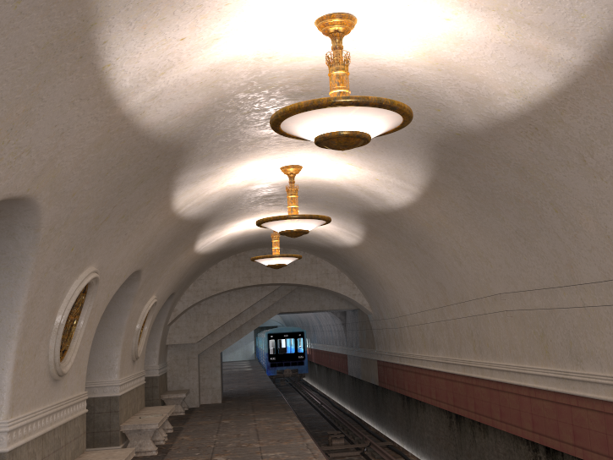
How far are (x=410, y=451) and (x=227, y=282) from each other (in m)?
6.11

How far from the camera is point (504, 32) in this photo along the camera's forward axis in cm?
512

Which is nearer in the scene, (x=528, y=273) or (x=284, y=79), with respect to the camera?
(x=284, y=79)

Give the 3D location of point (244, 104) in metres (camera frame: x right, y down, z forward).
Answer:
(-0.57, -1.16, 6.93)

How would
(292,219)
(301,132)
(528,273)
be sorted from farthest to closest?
1. (292,219)
2. (528,273)
3. (301,132)

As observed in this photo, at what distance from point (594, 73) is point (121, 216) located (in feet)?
16.5

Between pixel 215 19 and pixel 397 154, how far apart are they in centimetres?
420

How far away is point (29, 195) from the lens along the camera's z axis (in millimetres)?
5353

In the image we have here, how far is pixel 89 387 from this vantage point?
12.4 meters

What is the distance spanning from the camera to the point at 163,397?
18.6m

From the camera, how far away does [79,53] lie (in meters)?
4.29

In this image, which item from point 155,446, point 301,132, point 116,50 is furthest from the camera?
point 155,446

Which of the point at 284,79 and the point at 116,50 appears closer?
the point at 116,50

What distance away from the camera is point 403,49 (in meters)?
5.82

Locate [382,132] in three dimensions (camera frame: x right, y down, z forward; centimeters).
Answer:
(54, -69, 527)

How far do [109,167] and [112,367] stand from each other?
6.81 meters

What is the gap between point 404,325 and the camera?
16.3m

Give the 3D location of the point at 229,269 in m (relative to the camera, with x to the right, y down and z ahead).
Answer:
(-1.96, 1.00, 19.38)

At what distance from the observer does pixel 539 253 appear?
8.17m

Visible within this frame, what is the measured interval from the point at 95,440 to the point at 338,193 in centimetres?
552

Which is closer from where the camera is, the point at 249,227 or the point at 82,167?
the point at 82,167

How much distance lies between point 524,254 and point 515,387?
7.79ft

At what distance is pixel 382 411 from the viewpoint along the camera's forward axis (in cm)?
2031
